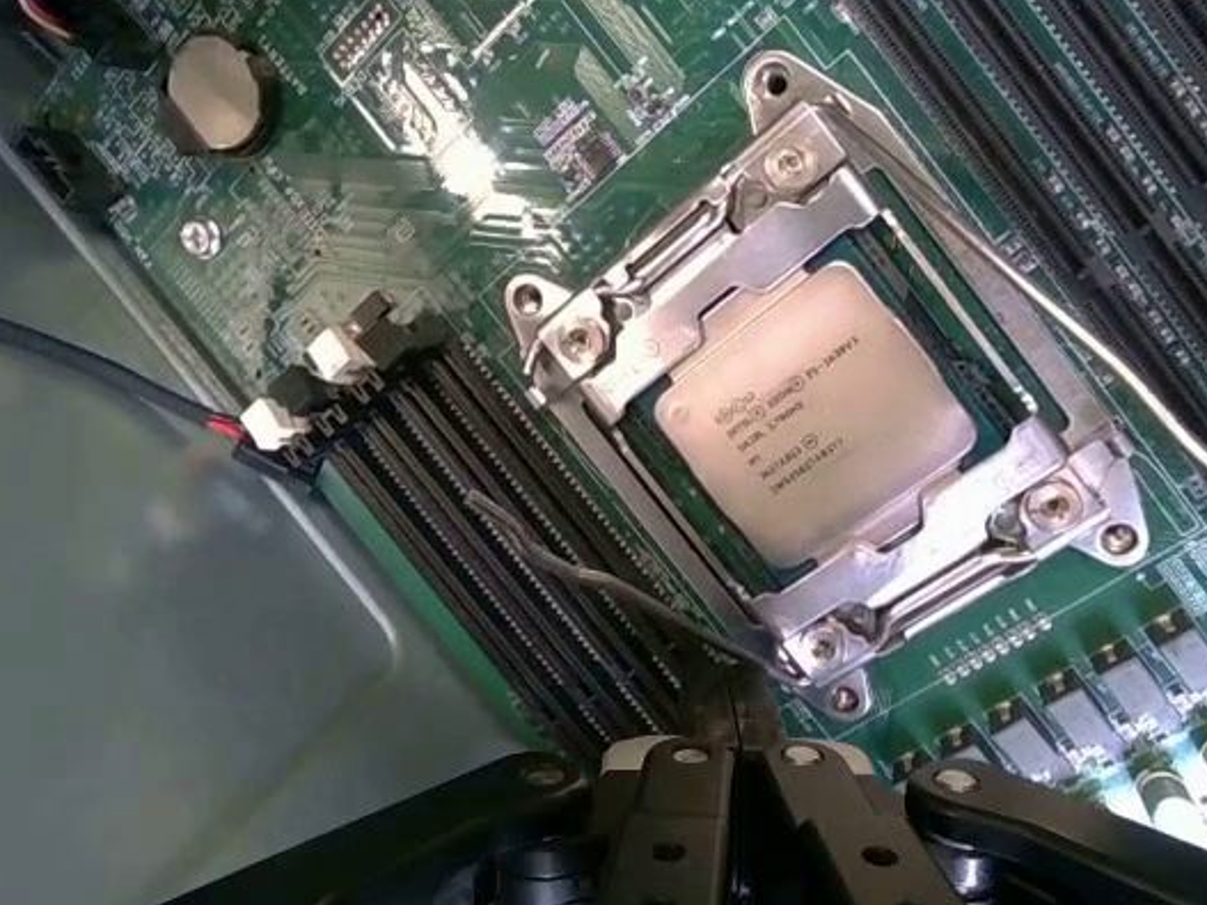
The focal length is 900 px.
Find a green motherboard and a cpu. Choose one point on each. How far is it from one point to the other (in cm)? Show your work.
Green motherboard: at (1066, 106), depth ≈ 13.4 cm
Cpu: at (821, 434), depth ≈ 15.2 cm
Offset across the image ≈ 5.9 cm
Depth offset = 15.2 - 13.4 = 1.8 cm
Straight-line distance = √(offset across the image² + depth offset²) = √(5.9² + 1.8²) = 6.2 cm
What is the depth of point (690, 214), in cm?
15.0
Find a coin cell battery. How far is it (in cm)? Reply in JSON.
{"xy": [223, 92], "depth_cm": 16.5}
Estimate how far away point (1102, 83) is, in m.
0.13
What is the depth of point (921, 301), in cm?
14.6
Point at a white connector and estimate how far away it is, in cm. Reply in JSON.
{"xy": [287, 425], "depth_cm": 16.6}
